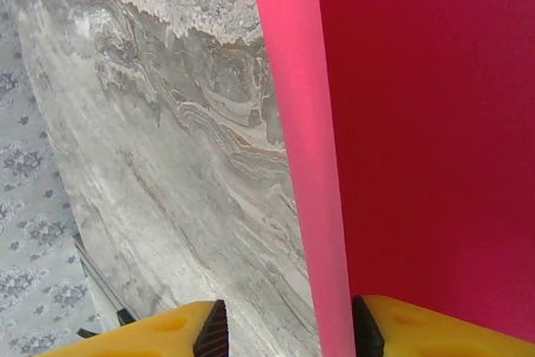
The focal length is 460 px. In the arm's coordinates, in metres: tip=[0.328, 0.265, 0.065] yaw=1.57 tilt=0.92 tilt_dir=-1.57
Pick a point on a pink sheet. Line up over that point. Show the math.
Pink sheet: at (440, 85)
Spot straight below the gripper: (430, 231)
Error right in the picture ≈ -0.003 m
Error up in the picture ≈ 0.039 m
Picture right, in the arm's axes = (cos(yaw), sin(yaw)) = (cos(1.57), sin(1.57)) = (0.001, 1.000)
Picture up, in the arm's axes = (-sin(yaw), cos(yaw)) = (-1.000, 0.001)
Move = error right × picture right + error up × picture up = -0.003 × (0.001, 1.000) + 0.039 × (-1.000, 0.001) = (-0.039, -0.003) m
Goal = tip + move = (0.328, 0.265) + (-0.039, -0.003) = (0.289, 0.262) m
Distance to move = √((-0.039)² + (-0.003)²) = 0.039 m
Lined up before moving (within 0.02 m)? 0.039 ≥ 0.02, so no
